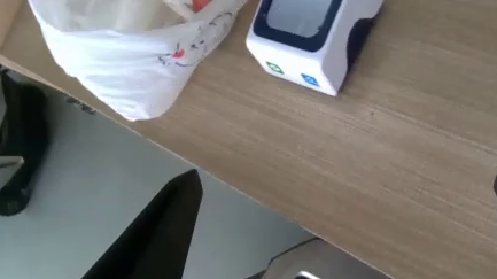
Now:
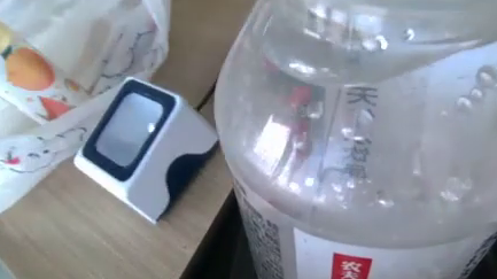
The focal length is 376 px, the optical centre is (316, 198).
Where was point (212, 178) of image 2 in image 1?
[383, 43]
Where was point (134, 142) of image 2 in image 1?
[314, 11]
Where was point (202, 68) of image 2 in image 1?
out of view
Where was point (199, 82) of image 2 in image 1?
out of view
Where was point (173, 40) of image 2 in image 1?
out of view
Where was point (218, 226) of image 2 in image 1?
on the gripper
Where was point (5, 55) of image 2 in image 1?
out of view
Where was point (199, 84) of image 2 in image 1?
out of view
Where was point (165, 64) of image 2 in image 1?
out of view
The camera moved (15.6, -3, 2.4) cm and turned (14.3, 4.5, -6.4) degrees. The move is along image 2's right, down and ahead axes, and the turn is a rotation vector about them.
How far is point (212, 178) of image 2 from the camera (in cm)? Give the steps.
Match in image 1: (383, 43)
Lens distortion: small
Corrected for the turn = (383, 43) rotated by (-14.3, -4.5, 6.4) degrees = (360, 151)
Parallax in x = 360 - 212 = 148 px
Pixels from centre = 360 - 316 = 44 px
Depth = (focal length * move right - pixels from centre * move ahead) / parallax = (376 * 15.6 - 44 * 2.4) / 148 = (5865.6 - 105.6) / 148 = 5760 / 148 = 38.9 cm
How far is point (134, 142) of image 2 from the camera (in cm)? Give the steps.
Match in image 1: (314, 11)
Lens distortion: small
Corrected for the turn = (314, 11) rotated by (-14.3, -4.5, 6.4) degrees = (300, 116)
Parallax in x = 300 - 134 = 166 px
Pixels from centre = 300 - 316 = -16 px
Depth = (focal length * move right - pixels from centre * move ahead) / parallax = (376 * 15.6 - (-16) * 2.4) / 166 = (5865.6 - (-38.4)) / 166 = 5904 / 166 = 35.6 cm
